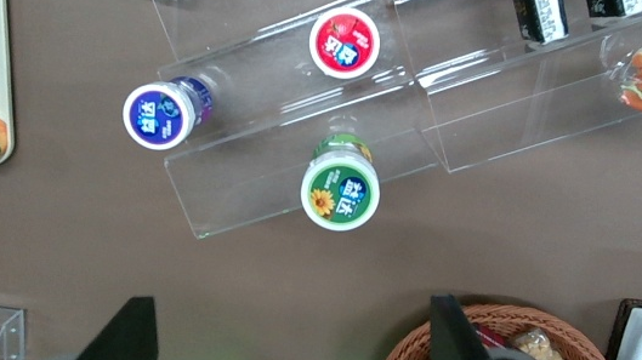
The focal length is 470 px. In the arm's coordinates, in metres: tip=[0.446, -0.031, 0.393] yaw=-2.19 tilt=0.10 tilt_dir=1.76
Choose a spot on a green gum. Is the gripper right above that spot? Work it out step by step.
Green gum: pixel (341, 187)
Going straight down, the gripper lands at: (330, 168)
Offset right in the image ≈ 0.008 m
Offset up in the image ≈ -0.013 m
Image right, in the arm's axes = (cos(yaw), sin(yaw)) = (cos(-2.19), sin(-2.19)) = (-0.580, -0.814)
Image up, in the arm's axes = (-sin(yaw), cos(yaw)) = (0.814, -0.580)
Move = offset right * image right + offset up * image up = 0.008 * (-0.580, -0.814) + (-0.013) * (0.814, -0.580) = (-0.015, 0.001) m
Goal = tip + move = (0.446, -0.031) + (-0.015, 0.001) = (0.431, -0.030) m
Length of the move = sqrt((-0.015)^2 + 0.001^2) = 0.015 m
Lined up (within 0.02 m)? 0.015 < 0.02, so yes
